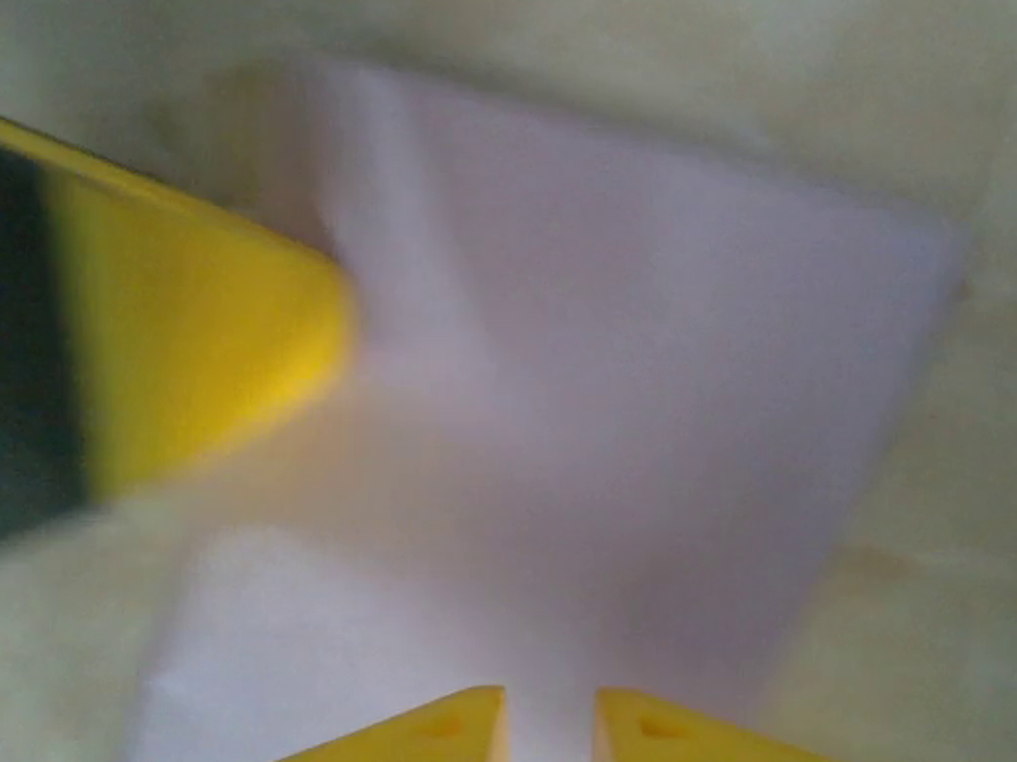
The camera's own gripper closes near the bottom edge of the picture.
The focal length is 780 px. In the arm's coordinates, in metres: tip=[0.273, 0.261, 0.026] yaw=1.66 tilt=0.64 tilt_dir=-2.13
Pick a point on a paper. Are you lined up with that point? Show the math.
Paper: at (589, 464)
Going straight down, the gripper lands at: (600, 689)
Error right in the image ≈ -0.001 m
Error up in the image ≈ 0.030 m
Image right, in the arm's axes = (cos(yaw), sin(yaw)) = (cos(1.66), sin(1.66)) = (-0.089, 0.996)
Image up, in the arm's axes = (-sin(yaw), cos(yaw)) = (-0.996, -0.089)
Move = error right × image right + error up × image up = -0.001 × (-0.089, 0.996) + 0.030 × (-0.996, -0.089) = (-0.030, -0.004) m
New position = tip + move = (0.273, 0.261) + (-0.030, -0.004) = (0.243, 0.257) m
Length of the move = √((-0.030)² + (-0.004)²) = 0.030 m
Lined up (within 0.02 m)? 0.030 ≥ 0.02, so no
